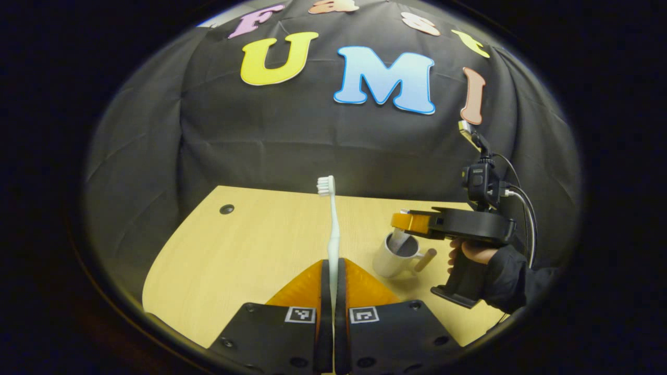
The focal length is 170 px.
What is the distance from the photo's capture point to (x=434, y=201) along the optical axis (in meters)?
0.746

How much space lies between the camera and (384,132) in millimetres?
642

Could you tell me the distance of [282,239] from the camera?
0.463 metres

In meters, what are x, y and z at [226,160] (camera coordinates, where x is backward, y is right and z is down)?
(-0.722, -0.558, -0.172)

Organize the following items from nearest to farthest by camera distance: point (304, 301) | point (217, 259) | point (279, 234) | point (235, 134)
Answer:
point (304, 301), point (217, 259), point (279, 234), point (235, 134)

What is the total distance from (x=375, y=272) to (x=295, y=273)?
0.204 meters

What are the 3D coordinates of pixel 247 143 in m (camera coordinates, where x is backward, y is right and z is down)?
(-0.689, -0.416, -0.252)

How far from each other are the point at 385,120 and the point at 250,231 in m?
0.702

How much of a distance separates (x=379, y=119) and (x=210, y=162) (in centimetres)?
89.8

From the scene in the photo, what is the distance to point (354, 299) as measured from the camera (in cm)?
7.3

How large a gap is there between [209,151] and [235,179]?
24.5 cm

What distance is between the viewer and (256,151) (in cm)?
70.9

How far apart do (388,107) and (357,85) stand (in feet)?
0.567

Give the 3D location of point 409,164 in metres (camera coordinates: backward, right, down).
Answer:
(-0.690, 0.345, -0.131)

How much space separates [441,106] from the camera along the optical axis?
523 millimetres

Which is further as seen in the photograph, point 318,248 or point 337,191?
point 337,191

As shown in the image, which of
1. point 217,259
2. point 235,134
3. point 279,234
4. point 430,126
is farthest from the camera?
point 235,134

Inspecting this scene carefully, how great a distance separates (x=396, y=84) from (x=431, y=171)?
48.3cm

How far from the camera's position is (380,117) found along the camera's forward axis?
61.6 cm

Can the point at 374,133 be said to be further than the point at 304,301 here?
Yes

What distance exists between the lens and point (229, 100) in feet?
1.854

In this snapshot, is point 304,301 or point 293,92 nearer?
point 304,301

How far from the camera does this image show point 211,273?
288 mm
